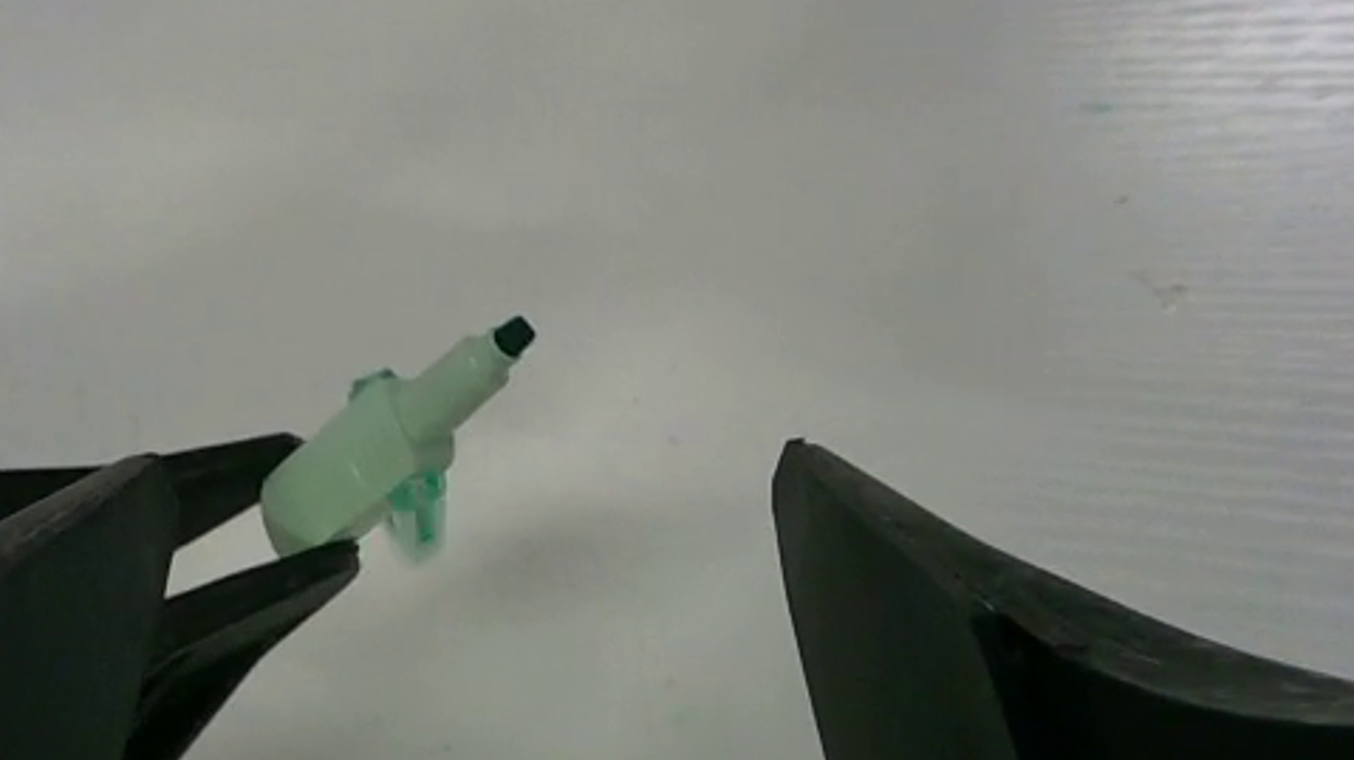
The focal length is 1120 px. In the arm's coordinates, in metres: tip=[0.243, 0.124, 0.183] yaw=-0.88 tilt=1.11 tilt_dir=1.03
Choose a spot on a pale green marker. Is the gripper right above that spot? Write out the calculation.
Pale green marker: at (371, 467)
Going straight down, the gripper lands at: (846, 470)
Gap right in the picture ≈ -0.047 m
Gap up in the picture ≈ 0.001 m
Picture right, in the arm's axes = (cos(yaw), sin(yaw)) = (cos(-0.88), sin(-0.88)) = (0.637, -0.771)
Picture up, in the arm's axes = (-sin(yaw), cos(yaw)) = (0.771, 0.637)
Move = gap right × picture right + gap up × picture up = -0.047 × (0.637, -0.771) + 0.001 × (0.771, 0.637) = (-0.029, 0.037) m
Target = tip + move = (0.243, 0.124) + (-0.029, 0.037) = (0.214, 0.161) m
Length of the move = √((-0.029)² + 0.037²) = 0.047 m
Lined up (within 0.02 m)? 0.047 ≥ 0.02, so no
